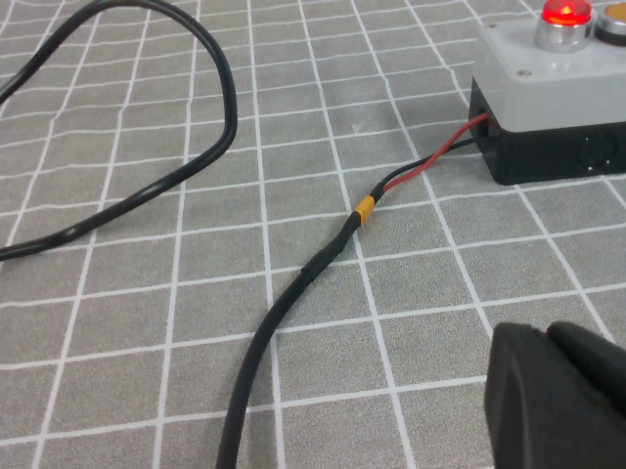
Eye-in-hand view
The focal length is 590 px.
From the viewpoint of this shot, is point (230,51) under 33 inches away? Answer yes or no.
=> yes
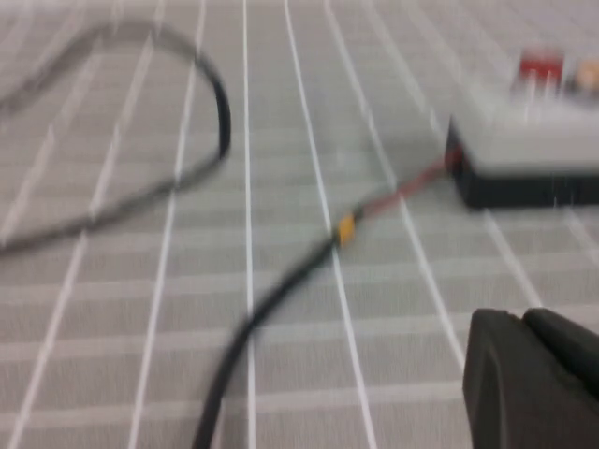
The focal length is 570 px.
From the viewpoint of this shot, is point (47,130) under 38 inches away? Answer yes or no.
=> yes
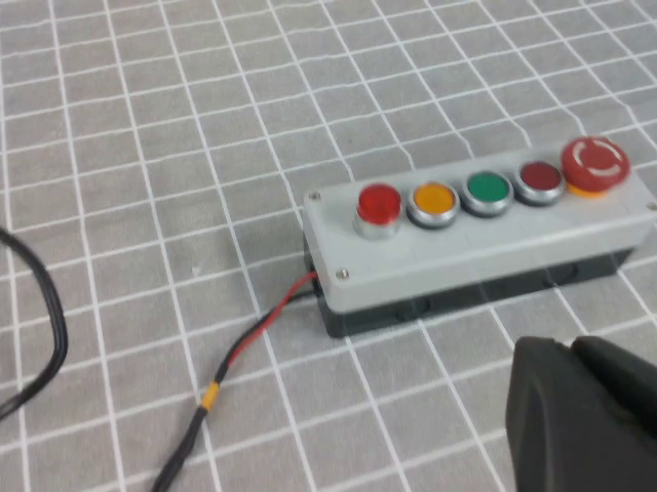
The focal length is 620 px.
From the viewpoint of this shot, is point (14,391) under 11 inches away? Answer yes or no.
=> no
